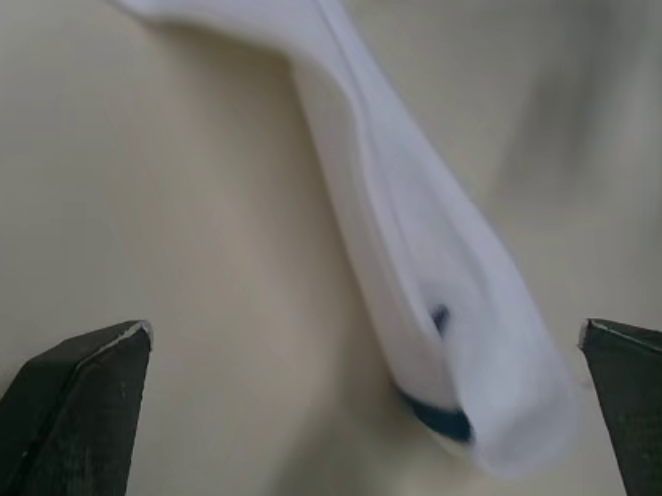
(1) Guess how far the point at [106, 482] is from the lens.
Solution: 7.8 cm
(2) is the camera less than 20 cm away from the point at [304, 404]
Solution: Yes
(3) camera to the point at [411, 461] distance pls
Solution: 15.0 cm
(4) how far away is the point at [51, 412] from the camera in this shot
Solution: 6.5 cm
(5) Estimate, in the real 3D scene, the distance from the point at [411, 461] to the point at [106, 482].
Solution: 9.0 cm
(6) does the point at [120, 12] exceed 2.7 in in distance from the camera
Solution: Yes
